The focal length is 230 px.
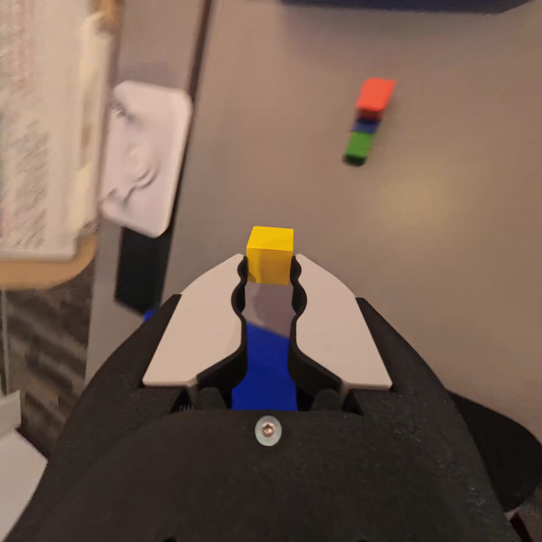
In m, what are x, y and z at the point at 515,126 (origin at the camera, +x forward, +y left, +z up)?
(0.229, -0.246, 0.146)

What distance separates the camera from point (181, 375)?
0.064 m

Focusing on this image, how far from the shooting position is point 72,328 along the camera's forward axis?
1.764m

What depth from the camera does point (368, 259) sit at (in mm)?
294

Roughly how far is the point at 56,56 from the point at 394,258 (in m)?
0.403

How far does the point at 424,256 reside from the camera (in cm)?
27.2

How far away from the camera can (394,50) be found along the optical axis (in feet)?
0.833

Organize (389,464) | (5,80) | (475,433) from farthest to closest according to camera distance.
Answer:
1. (475,433)
2. (5,80)
3. (389,464)

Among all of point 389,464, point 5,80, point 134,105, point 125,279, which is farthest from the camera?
point 125,279

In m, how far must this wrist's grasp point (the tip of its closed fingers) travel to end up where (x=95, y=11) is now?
0.304

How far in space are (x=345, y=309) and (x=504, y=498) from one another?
385 millimetres

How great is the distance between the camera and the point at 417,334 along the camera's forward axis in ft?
0.942

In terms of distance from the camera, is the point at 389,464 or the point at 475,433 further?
the point at 475,433

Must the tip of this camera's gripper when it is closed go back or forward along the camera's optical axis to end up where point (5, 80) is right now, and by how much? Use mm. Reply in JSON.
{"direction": "forward", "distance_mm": 51}

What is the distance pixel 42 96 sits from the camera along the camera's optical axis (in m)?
0.212

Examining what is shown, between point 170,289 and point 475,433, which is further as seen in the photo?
point 170,289

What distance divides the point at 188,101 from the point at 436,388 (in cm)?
44.1

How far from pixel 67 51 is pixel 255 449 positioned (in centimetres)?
34.9

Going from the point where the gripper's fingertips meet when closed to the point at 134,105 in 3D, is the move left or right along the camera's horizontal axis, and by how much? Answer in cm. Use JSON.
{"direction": "left", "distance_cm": 22.5}

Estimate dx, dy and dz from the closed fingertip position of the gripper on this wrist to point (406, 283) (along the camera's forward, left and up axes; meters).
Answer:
(0.139, -0.169, -0.024)

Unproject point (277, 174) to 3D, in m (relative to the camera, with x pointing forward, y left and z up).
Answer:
(0.318, -0.009, 0.135)

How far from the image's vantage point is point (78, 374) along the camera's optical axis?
1836 millimetres

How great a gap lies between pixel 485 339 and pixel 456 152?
0.214 metres

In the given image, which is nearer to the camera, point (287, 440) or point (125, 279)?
point (287, 440)

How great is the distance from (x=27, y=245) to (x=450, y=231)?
464mm

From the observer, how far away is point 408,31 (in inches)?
9.73

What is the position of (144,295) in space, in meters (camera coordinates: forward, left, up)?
(0.438, 0.244, -0.048)
